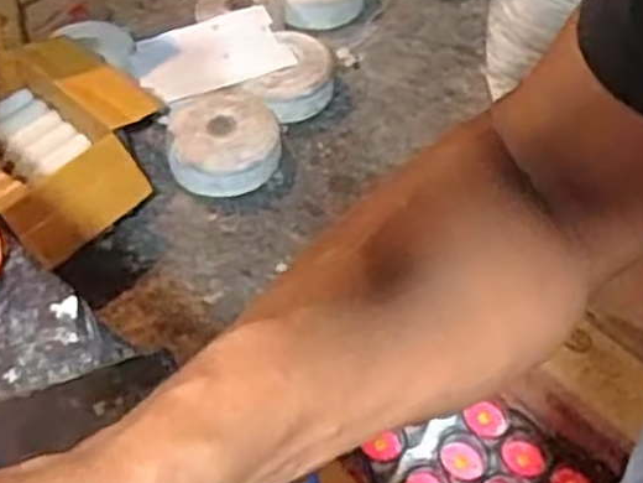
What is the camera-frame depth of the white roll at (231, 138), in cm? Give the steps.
Edge pixels: (166, 146), (282, 146)
Physical span parallel to the image plane ≈ 22.8 cm
Span in the image = 282 - 166 = 116 px
Focal length ≈ 900 px
Depth = focal length × physical span / span in the image = 900 × 22.8 / 116 = 176.9 cm
